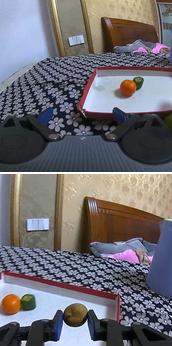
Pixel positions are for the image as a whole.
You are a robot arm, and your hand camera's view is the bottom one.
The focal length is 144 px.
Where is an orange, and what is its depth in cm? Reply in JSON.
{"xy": [11, 304], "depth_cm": 26.8}
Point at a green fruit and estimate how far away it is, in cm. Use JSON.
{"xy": [28, 302], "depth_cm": 28.0}
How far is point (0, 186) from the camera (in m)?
0.814
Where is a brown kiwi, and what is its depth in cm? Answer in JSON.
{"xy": [75, 315], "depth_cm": 13.3}
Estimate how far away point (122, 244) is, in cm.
129.4
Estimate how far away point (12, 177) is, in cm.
75.7
